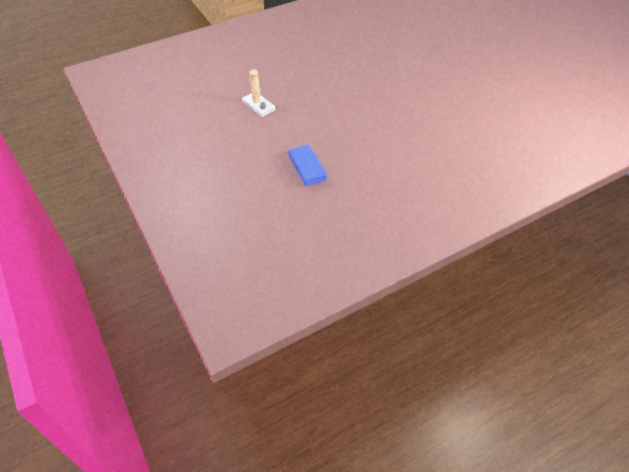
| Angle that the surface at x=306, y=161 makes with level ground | 0 deg |
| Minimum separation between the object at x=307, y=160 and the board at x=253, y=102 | 13.3cm |
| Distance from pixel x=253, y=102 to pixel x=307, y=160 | 21.8cm |
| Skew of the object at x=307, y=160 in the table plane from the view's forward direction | 22 deg |
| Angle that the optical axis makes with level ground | 51 deg |
